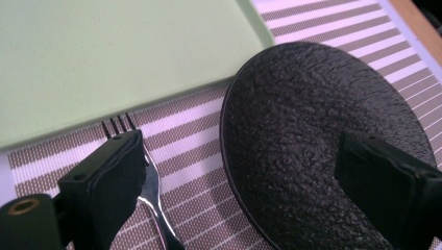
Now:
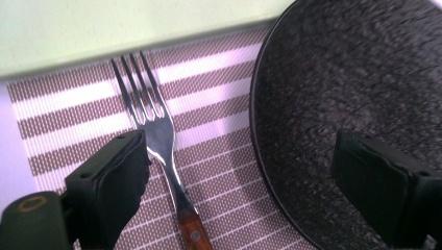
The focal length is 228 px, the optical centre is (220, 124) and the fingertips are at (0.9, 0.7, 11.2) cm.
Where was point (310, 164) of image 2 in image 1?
[281, 190]
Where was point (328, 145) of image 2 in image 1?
[295, 172]
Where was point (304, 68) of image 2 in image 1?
[263, 111]
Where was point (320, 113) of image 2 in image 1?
[282, 145]
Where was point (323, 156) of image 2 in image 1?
[292, 182]
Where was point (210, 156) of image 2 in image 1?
[192, 196]
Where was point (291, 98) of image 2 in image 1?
[255, 136]
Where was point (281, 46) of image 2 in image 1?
[240, 96]
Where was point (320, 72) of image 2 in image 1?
[276, 113]
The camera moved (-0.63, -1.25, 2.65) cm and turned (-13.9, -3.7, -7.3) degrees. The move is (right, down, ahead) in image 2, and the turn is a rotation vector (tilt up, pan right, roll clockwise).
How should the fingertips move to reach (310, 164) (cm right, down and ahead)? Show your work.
Match in image 1: (281, 190)
Lens distortion: small
Corrected for the turn = (281, 190) rotated by (13.9, 3.7, 7.3) degrees = (289, 142)
Shift in y = 142 - 164 = -22 px
Pixels from centre = 142 - 124 = 18 px
Depth = (focal length · move down - pixels from centre · move ahead) / shift = (228 · (-1.25) - 18 · 2.65) / (-22) = (-285 - 47.7) / (-22) = -332.7 / (-22) = 15.1 cm
Right of the camera = (x - centre x) · depth / focal length = (310 - 220) · 15.1 / 228 = 6.0 cm
Down from the camera = (y - centre y) · depth / focal length = (164 - 124) · 15.1 / 228 = 2.6 cm
From the fingertips = (right, down, depth) - fingertips = (6.0, 2.6, 15.1) - (0.9, 0.7, 11.2) = (5.1, 1.9, 3.9) cm
Is that point where the fingertips would close? no
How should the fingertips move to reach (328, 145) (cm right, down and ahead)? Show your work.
Match in image 1: (295, 172)
Lens distortion: small
Corrected for the turn = (295, 172) rotated by (13.9, 3.7, 7.3) degrees = (306, 127)
Shift in x = 306 - 328 = -22 px
Pixels from centre = 306 - 220 = 86 px
Depth = (focal length · move right - pixels from centre · move ahead) / shift = (228 · (-0.63) - 86 · 2.65) / (-22) = (-143.64 - 227.9) / (-22) = -371.54 / (-22) = 16.9 cm
Right of the camera = (x - centre x) · depth / focal length = (328 - 220) · 16.9 / 228 = 8.0 cm
Down from the camera = (y - centre y) · depth / focal length = (145 - 124) · 16.9 / 228 = 1.6 cm
From the fingertips = (right, down, depth) - fingertips = (8.0, 1.6, 16.9) - (0.9, 0.7, 11.2) = (7.1, 0.9, 5.7) cm
Is that point where the fingertips would close? no
